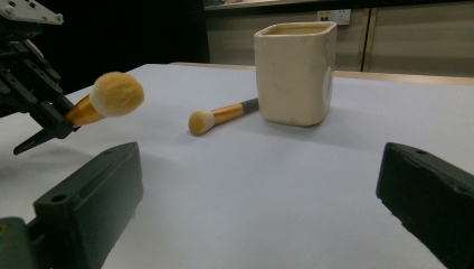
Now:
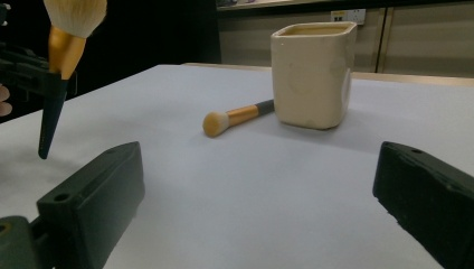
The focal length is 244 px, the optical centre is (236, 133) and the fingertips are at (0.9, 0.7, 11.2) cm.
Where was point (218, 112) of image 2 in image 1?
[203, 111]
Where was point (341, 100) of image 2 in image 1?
[323, 98]
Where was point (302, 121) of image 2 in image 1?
[286, 119]
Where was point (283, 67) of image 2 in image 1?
[266, 66]
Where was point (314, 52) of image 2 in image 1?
[295, 51]
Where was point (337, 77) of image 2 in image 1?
[317, 76]
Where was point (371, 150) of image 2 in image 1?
[355, 147]
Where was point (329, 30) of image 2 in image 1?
[310, 30]
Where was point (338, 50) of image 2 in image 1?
[318, 50]
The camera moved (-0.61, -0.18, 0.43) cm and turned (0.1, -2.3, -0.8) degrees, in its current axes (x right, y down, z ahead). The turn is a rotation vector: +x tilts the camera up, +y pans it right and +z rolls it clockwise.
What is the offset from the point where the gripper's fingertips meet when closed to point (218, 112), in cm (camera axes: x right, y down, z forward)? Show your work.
Match in image 1: (203, 111)
Lens distortion: small
With the camera's turn undone = (203, 111) rotated by (-0.1, 2.3, 0.8) degrees = (213, 111)
Parallax in x = 213 - 218 = -5 px, too small to triangulate
Depth ~ 30.7 cm
Right of the camera = (x - centre x) * depth / focal length = (218 - 236) * 30.7 / 244 = -2.3 cm
Down from the camera = (y - centre y) * depth / focal length = (112 - 133) * 30.7 / 244 = -2.6 cm
From the fingertips = (right, down, depth) - fingertips = (-2.3, -2.6, 30.7) - (0.9, 0.7, 11.2) = (-3.2, -3.3, 19.5) cm
Would closing now pinch that exact spot? no
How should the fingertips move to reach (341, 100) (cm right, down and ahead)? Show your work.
Match in image 1: (323, 98)
Lens distortion: small
With the camera's turn undone = (323, 98) rotated by (-0.1, 2.3, 0.8) degrees = (335, 99)
Parallax in x = 335 - 341 = -6 px, too small to triangulate
Depth ~ 27.0 cm
Right of the camera = (x - centre x) * depth / focal length = (341 - 236) * 27.0 / 244 = 11.6 cm
Down from the camera = (y - centre y) * depth / focal length = (100 - 133) * 27.0 / 244 = -3.7 cm
From the fingertips = (right, down, depth) - fingertips = (11.6, -3.7, 27.0) - (0.9, 0.7, 11.2) = (10.7, -4.4, 15.8) cm
Would closing now pinch that exact spot? no
